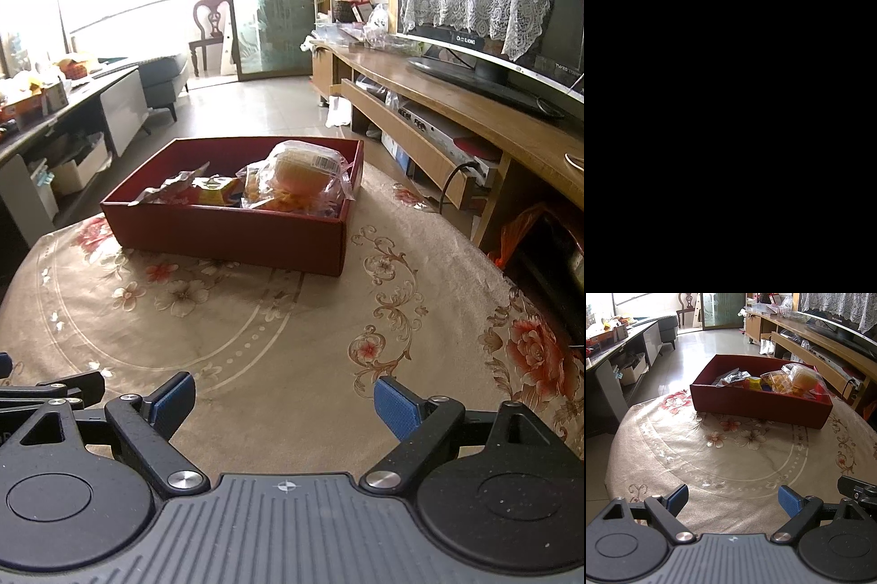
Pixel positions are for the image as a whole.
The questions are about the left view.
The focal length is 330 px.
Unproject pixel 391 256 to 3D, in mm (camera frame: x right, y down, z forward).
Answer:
(102, -37, 334)

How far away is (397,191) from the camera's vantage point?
416 millimetres

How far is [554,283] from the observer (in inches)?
14.45

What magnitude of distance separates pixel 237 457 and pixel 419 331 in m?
0.180

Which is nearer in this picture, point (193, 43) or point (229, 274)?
point (229, 274)

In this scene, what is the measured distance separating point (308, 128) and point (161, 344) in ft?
4.359

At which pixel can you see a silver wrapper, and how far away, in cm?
(173, 187), 33.8 cm

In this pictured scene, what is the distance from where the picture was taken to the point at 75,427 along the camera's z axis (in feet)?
0.218

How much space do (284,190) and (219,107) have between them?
1.760m

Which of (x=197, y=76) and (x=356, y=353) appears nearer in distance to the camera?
(x=356, y=353)

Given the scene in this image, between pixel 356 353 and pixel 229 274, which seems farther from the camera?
pixel 229 274

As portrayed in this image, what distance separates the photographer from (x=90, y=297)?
0.324 metres

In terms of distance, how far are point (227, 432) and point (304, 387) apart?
0.067 m

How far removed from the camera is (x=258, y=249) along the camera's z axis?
31.7 centimetres

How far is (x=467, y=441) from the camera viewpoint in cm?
8.0

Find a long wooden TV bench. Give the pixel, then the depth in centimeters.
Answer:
(489,122), 35.5 centimeters

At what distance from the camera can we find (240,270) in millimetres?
335

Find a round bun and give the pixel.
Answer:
(304,173)

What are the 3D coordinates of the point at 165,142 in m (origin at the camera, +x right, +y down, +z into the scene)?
(-0.574, -0.689, 1.353)

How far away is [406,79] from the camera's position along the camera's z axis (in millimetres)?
530

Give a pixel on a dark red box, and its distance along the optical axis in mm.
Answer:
(224, 233), 313 mm

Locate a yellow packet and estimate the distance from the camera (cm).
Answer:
(215, 188), 35.3 cm
